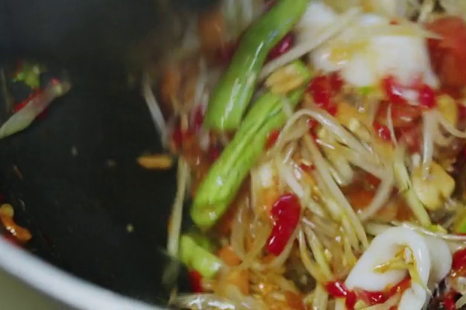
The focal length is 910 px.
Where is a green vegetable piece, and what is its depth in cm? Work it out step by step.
Location: (239, 157)
Opposite edges: (195, 222), (306, 77)
Size in the image = √((306 − 195)² + (222 − 77)²) = 183 px
Physical size ≈ 5.3 cm
Depth = focal length × physical size / size in the image = 910 × 5.3 / 183 = 26.4 cm
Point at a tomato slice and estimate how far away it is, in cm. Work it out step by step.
Location: (452, 52)
Opposite edges: (445, 16), (458, 90)
Size in the image = √((458 − 445)² + (90 − 16)²) = 75 px
Physical size ≈ 2.4 cm
Depth = focal length × physical size / size in the image = 910 × 2.4 / 75 = 29.1 cm
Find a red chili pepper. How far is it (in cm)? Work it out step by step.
Location: (283, 222)
Opposite edges: (274, 255), (291, 194)
Size in the image = √((291 − 274)² + (255 − 194)²) = 63 px
Physical size ≈ 1.8 cm
Depth = focal length × physical size / size in the image = 910 × 1.8 / 63 = 26.0 cm
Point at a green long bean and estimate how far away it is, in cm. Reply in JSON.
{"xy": [251, 61], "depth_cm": 27.9}
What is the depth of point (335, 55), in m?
0.281
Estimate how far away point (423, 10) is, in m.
0.295
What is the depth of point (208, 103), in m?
0.279
